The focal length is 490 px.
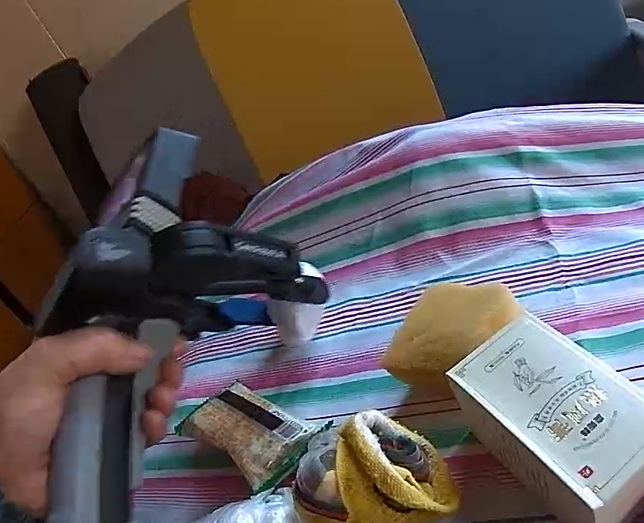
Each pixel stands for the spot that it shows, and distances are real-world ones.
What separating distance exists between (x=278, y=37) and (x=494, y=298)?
75.7cm

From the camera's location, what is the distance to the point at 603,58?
2.344 ft

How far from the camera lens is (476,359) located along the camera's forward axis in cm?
21.6

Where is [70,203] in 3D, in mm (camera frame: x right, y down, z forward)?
(-803, -232, 1438)

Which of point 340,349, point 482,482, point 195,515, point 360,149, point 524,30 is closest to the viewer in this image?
point 482,482

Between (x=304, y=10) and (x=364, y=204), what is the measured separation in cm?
58.0

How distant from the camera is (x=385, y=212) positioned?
0.408 meters

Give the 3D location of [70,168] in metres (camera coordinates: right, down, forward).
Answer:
(-0.652, -0.280, 1.161)

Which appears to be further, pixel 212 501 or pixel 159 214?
pixel 212 501

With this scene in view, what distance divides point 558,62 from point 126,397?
84.0 centimetres

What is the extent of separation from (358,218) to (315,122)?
537 mm

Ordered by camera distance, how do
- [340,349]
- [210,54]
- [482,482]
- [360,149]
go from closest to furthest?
1. [482,482]
2. [340,349]
3. [360,149]
4. [210,54]

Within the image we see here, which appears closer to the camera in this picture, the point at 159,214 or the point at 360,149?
the point at 159,214

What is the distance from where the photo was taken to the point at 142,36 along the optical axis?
3.065ft

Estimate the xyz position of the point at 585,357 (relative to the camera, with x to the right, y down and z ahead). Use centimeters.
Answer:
(11.3, 3.6, 18.6)

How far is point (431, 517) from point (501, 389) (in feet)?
0.228

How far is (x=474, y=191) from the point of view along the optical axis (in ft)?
1.232

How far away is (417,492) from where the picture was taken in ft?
0.639

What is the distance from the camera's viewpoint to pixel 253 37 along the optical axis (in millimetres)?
861

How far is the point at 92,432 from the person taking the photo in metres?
0.184

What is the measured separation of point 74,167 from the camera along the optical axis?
1.152 metres

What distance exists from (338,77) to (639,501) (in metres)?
0.836

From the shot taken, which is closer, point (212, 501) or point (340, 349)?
point (212, 501)
